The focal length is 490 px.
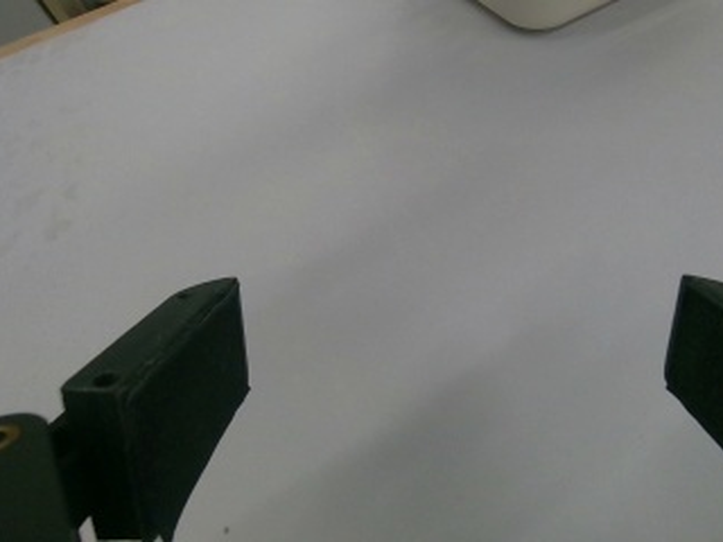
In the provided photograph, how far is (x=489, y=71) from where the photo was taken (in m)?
0.231

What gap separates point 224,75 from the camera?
27.2 cm

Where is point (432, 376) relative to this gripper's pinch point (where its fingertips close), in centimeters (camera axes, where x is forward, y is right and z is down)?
(4.1, 0.3, 2.6)

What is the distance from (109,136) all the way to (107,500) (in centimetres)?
23.7

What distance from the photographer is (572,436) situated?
5.29 inches

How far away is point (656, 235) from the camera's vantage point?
164 mm

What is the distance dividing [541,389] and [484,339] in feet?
0.076

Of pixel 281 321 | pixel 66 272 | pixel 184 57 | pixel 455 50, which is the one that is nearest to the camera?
pixel 281 321

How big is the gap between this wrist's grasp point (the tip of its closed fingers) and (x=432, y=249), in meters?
0.070

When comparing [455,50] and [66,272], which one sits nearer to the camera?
[66,272]

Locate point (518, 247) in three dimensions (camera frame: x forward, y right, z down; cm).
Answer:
(17.3, 5.7, -0.9)

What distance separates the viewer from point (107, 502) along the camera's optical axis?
0.219ft

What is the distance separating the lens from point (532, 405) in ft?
0.464

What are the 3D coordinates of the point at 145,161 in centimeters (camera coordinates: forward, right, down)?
(24.3, -10.2, -5.2)

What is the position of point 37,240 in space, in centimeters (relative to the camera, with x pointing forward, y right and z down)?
(22.7, -14.2, -1.3)

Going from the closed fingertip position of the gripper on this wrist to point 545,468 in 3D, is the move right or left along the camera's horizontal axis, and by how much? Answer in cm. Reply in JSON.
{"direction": "right", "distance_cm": 3.2}

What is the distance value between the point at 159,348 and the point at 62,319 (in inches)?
5.98

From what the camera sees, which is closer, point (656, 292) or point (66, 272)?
point (656, 292)

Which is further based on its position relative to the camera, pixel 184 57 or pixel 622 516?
pixel 184 57

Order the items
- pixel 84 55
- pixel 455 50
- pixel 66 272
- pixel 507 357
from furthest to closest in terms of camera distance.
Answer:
pixel 84 55
pixel 455 50
pixel 66 272
pixel 507 357

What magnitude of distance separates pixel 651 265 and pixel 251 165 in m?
0.168

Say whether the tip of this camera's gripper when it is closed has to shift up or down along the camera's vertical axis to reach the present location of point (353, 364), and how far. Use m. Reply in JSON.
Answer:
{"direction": "down", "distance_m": 0.023}

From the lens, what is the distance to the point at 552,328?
0.153 meters

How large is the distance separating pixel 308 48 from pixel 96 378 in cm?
24.6

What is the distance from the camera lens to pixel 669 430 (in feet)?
0.424

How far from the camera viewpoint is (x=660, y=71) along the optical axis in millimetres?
209

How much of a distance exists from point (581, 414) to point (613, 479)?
19 millimetres
